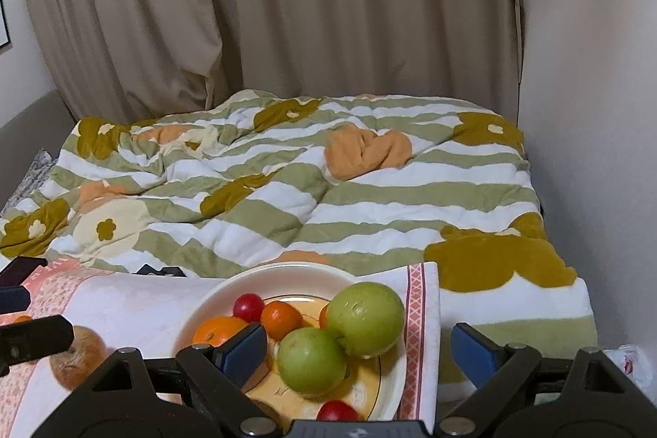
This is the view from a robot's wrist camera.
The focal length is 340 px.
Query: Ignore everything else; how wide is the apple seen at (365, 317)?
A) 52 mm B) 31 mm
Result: A) 52 mm
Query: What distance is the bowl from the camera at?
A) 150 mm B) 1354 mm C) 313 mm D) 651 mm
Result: C) 313 mm
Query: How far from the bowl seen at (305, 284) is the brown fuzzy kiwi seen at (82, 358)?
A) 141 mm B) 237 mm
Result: B) 237 mm
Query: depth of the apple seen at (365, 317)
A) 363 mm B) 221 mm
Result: B) 221 mm
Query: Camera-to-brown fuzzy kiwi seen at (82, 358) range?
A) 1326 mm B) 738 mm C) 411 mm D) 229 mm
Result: D) 229 mm
